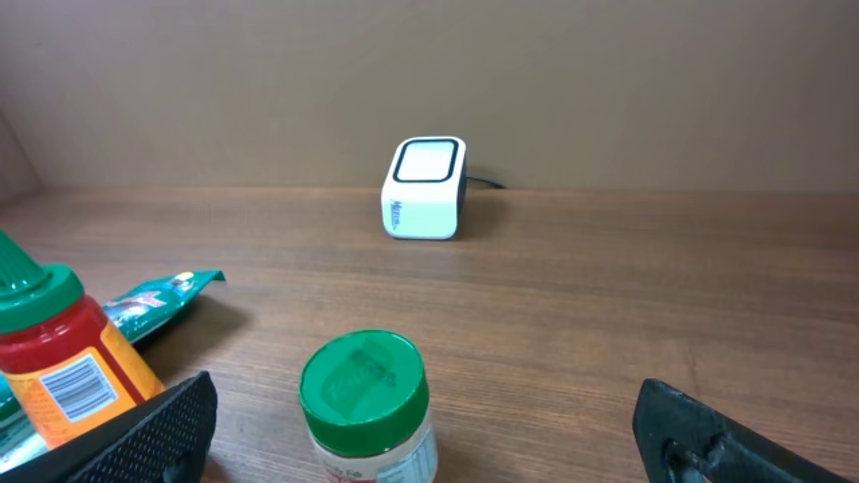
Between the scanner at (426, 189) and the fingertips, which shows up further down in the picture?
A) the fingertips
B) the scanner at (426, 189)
A
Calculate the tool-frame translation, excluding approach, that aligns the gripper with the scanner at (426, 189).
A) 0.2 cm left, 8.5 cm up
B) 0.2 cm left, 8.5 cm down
B
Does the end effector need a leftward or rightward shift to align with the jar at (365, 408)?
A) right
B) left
B
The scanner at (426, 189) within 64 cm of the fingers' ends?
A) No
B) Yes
B
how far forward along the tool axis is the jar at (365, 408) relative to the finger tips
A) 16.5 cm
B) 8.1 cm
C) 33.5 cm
B
